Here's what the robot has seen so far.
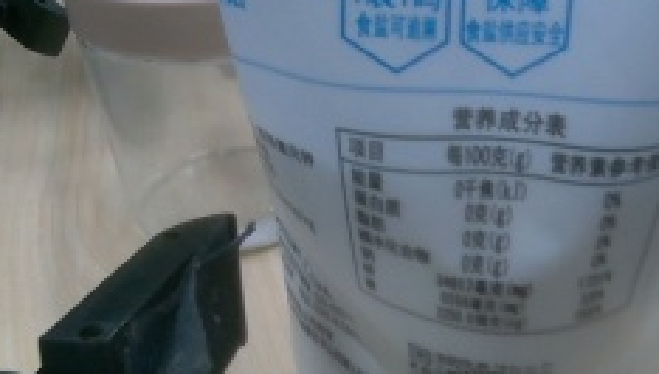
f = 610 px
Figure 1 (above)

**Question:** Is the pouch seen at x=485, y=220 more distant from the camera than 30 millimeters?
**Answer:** yes

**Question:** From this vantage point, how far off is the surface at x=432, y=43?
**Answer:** 64 millimeters from the camera.

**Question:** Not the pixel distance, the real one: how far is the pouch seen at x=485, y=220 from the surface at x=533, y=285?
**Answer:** ~10 millimeters

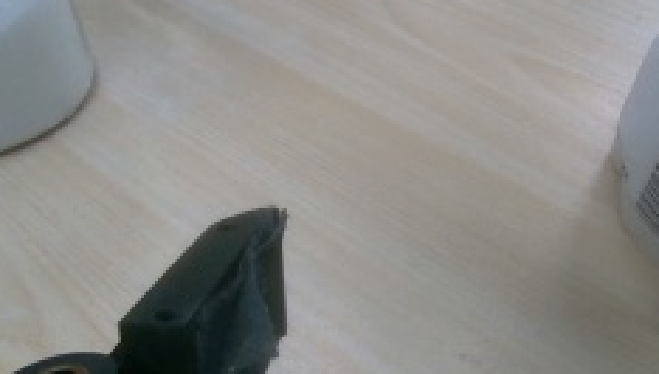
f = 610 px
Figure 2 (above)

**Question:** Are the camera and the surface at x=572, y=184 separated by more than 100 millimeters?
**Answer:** yes

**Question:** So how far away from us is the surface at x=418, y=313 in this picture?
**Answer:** Approximately 164 millimeters.

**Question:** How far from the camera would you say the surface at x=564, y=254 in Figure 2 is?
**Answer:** Close to 172 millimeters.

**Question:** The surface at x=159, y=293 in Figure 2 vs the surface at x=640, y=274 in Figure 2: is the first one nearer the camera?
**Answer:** yes

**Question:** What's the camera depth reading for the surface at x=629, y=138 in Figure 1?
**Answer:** The surface at x=629, y=138 in Figure 1 sits about 61 millimeters away.

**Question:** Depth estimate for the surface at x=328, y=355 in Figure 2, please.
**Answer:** I'd estimate 157 millimeters.

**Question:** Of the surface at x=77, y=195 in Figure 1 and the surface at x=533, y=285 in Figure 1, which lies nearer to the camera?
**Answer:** the surface at x=533, y=285 in Figure 1

